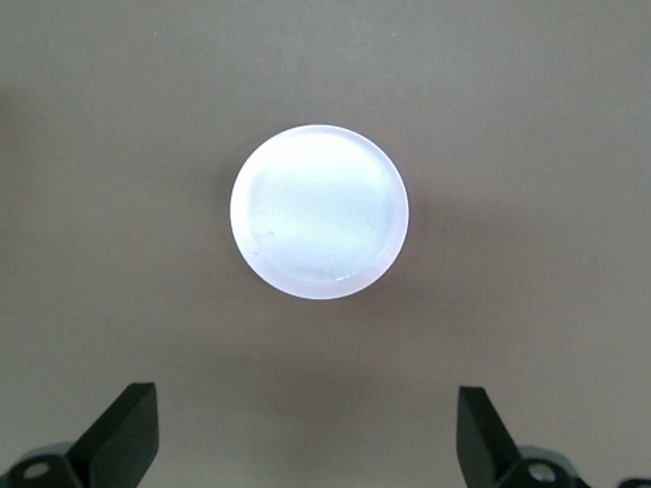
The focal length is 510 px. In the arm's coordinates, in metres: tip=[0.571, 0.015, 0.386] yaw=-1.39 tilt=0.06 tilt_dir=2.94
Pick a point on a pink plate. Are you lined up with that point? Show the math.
Pink plate: pixel (318, 213)
Going straight down, the gripper lands at: (341, 206)
Gap right in the image ≈ -0.024 m
Gap up in the image ≈ -0.007 m
Image right, in the arm's axes = (cos(yaw), sin(yaw)) = (cos(-1.39), sin(-1.39)) = (0.180, -0.984)
Image up, in the arm's axes = (-sin(yaw), cos(yaw)) = (0.984, 0.180)
Move = gap right × image right + gap up × image up = -0.024 × (0.180, -0.984) + (-0.007) × (0.984, 0.180) = (-0.011, 0.022) m
Target = tip + move = (0.571, 0.015) + (-0.011, 0.022) = (0.560, 0.037) m
Length of the move = √((-0.011)² + 0.022²) = 0.025 m
Lined up (within 0.02 m)? 0.025 ≥ 0.02, so no
